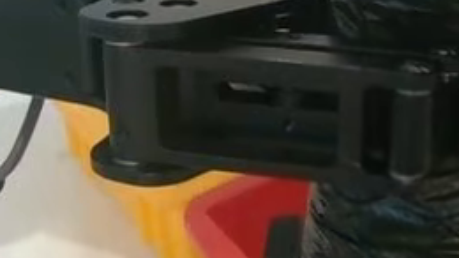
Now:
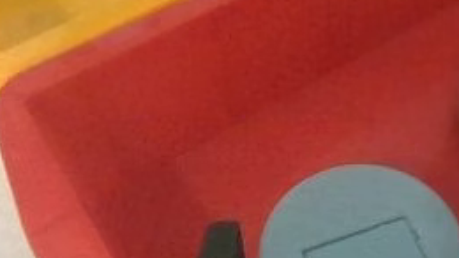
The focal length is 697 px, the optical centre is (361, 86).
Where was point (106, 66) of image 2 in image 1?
[253, 192]
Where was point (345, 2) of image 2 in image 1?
hidden
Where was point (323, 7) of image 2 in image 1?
hidden
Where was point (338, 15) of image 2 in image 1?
hidden
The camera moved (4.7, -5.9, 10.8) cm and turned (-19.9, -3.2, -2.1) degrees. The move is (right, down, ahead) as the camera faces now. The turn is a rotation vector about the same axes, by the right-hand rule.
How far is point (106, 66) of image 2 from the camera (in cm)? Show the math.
Same point in image 1: (253, 192)
Lens distortion: small
With the camera's turn undone = (253, 192) rotated by (19.9, 3.2, 2.1) degrees = (293, -56)
Parallax in x = 293 − 106 = 187 px
Pixels from centre = 293 − 361 = -68 px
Depth = (focal length × move right − pixels from centre × move ahead) ÷ parallax = (697 × 4.7 − (-68) × 10.8) ÷ 187 = (3275.9 − (-734.4)) ÷ 187 = 4010.3 ÷ 187 = 21.4 cm
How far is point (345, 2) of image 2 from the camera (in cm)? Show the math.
Same point in image 1: hidden, so can't triangulate
Depth by eye ≈ 26.9 cm
